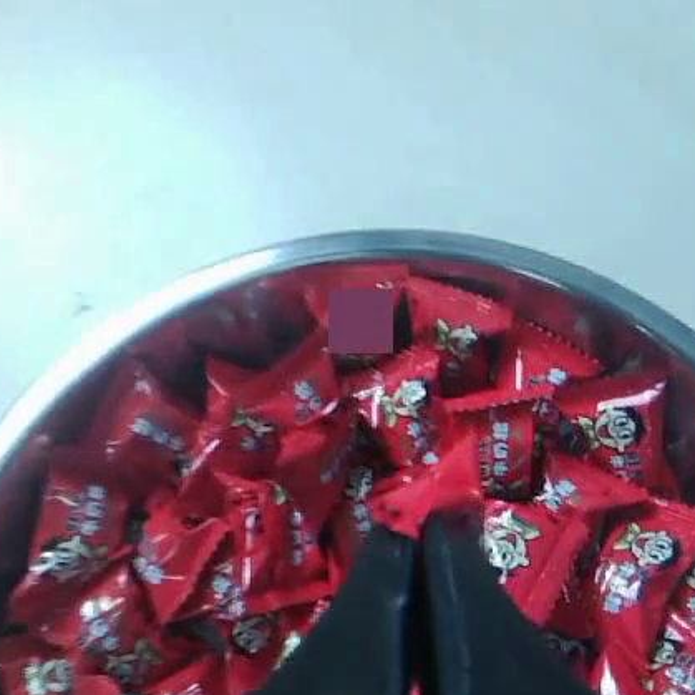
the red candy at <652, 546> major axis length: 1.6 inches
